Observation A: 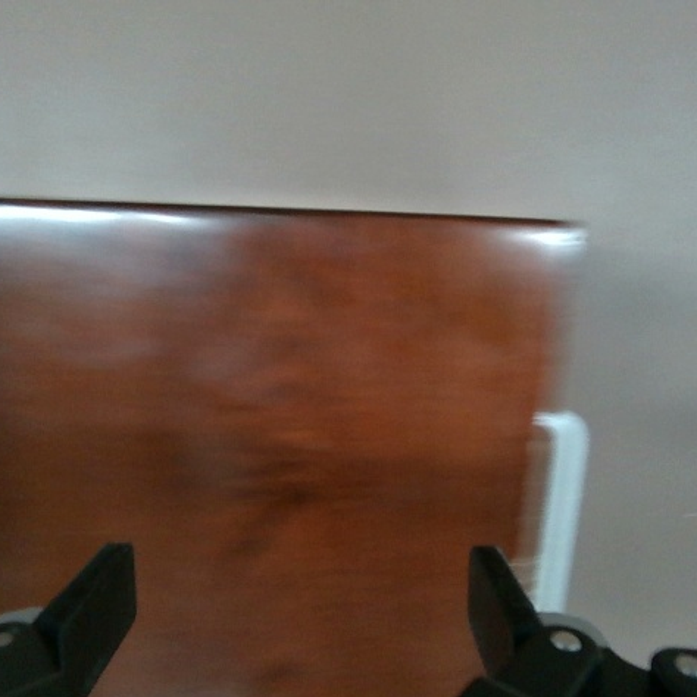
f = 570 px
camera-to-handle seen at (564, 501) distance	0.459 m
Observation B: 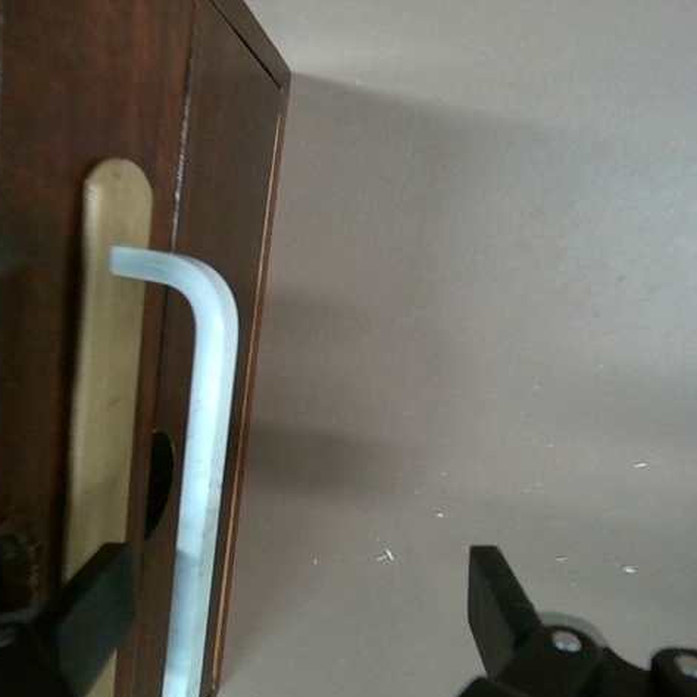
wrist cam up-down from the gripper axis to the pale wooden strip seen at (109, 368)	0.061 m up
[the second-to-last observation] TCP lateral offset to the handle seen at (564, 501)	0.193 m to the right
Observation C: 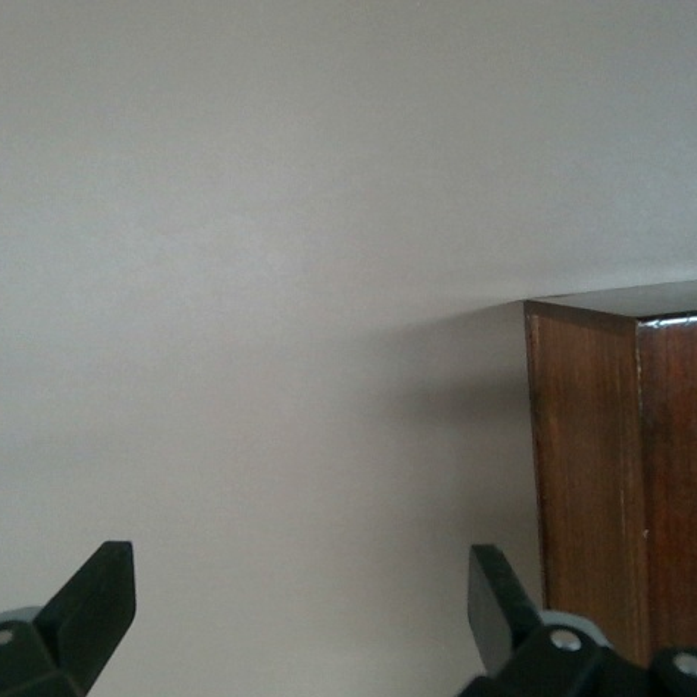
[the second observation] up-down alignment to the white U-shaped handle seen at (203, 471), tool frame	0.034 m up
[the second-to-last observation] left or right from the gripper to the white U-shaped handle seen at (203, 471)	left
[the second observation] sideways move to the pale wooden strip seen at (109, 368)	0.047 m to the left
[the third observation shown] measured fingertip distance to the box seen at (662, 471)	0.218 m
